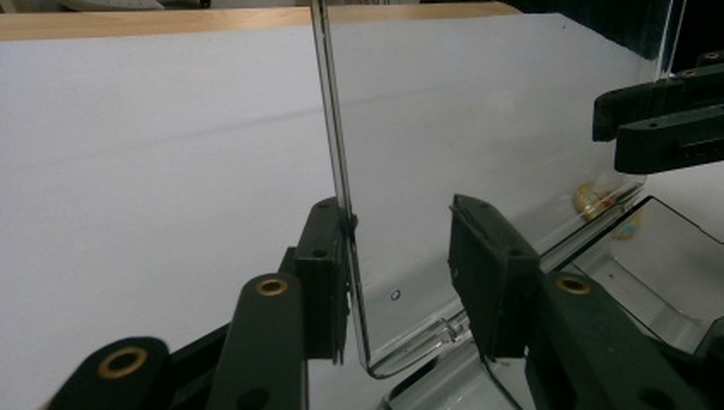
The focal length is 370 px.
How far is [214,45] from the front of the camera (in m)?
0.298

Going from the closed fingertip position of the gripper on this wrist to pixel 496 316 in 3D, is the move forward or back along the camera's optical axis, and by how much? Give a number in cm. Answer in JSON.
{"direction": "back", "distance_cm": 3.9}

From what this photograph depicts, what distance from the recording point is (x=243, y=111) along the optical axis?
9.67 inches

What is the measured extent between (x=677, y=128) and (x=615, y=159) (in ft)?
0.081

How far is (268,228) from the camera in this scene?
7.25 inches

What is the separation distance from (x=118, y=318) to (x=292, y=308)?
0.114 metres

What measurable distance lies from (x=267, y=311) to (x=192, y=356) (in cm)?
1.6

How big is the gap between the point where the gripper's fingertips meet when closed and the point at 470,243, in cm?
3.1

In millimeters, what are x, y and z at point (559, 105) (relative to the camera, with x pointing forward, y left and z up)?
(170, -91, 46)

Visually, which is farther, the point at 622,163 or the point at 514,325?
the point at 622,163

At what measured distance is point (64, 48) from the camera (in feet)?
0.834

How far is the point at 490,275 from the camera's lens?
0.077 metres

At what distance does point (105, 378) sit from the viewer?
53 millimetres

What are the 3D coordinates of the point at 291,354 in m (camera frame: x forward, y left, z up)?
(0.054, 0.010, -0.022)

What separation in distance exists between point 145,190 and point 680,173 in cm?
38.7

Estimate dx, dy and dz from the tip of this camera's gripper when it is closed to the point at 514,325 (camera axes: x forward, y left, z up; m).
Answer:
(-0.039, -0.021, -0.017)

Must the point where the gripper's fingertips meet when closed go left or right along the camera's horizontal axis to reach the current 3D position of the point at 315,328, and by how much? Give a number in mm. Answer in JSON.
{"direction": "left", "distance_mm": 20}

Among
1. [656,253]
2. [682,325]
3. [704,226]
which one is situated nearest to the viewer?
[682,325]

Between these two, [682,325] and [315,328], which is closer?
[315,328]

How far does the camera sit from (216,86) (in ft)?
0.852

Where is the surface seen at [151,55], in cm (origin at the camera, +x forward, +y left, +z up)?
(27.0, 15.5, 11.0)

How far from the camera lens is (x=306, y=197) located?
0.203m

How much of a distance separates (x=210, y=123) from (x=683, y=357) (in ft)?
0.777

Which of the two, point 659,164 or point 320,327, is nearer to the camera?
point 320,327

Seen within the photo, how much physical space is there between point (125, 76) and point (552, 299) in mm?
285

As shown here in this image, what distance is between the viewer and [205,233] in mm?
175

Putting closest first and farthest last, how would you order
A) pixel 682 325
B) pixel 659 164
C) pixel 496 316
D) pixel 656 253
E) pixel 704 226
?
pixel 496 316, pixel 659 164, pixel 682 325, pixel 656 253, pixel 704 226
